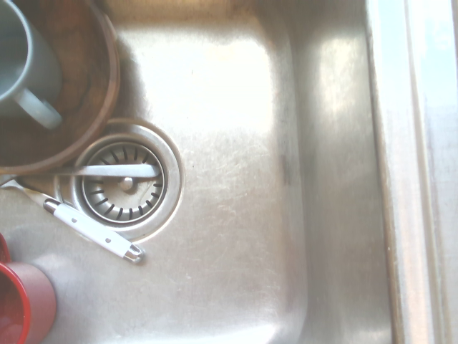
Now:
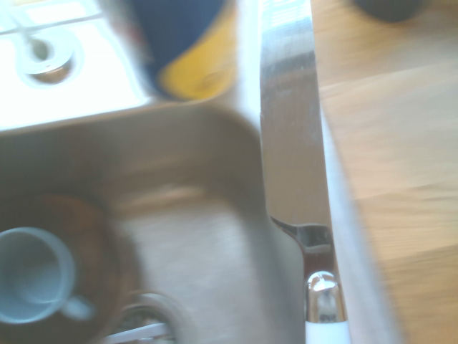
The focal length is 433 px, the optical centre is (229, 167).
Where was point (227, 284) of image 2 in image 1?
[236, 131]
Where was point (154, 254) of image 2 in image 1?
[152, 81]
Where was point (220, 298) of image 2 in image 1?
[224, 146]
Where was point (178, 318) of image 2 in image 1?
[170, 160]
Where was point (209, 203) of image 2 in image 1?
[229, 28]
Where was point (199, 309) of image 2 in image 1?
[197, 154]
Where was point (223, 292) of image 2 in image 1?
[230, 139]
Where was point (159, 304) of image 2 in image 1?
[150, 140]
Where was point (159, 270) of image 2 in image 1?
[155, 100]
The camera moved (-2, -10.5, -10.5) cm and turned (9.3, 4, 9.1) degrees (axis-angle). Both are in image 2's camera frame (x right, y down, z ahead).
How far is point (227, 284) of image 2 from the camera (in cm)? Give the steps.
In image 1: (236, 131)
Lens distortion: small
Corrected for the turn = (236, 131) rotated by (-9.3, -4, -9.1) degrees = (206, 203)
Parallax in y = 203 - 284 = -81 px
Pixels from centre = 203 - 167 = 36 px
Depth = (focal length * move down - pixels from centre * move ahead) / parallax = (433 * (-10.5) - 36 * (-10.5)) / (-81) = (-4546.5 - (-378)) / (-81) = -4168.5 / (-81) = 51.5 cm
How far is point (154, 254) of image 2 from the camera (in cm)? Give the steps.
In image 1: (152, 81)
Lens distortion: small
Corrected for the turn = (152, 81) rotated by (-9.3, -4, -9.1) degrees = (115, 167)
Parallax in y = 167 - 254 = -87 px
Pixels from centre = 167 - 167 = 0 px
Depth = (focal length * move down - pixels from centre * move ahead) / parallax = (433 * (-10.5) - 0 * (-10.5)) / (-87) = (-4546.5 - 0) / (-87) = -4546.5 / (-87) = 52.3 cm
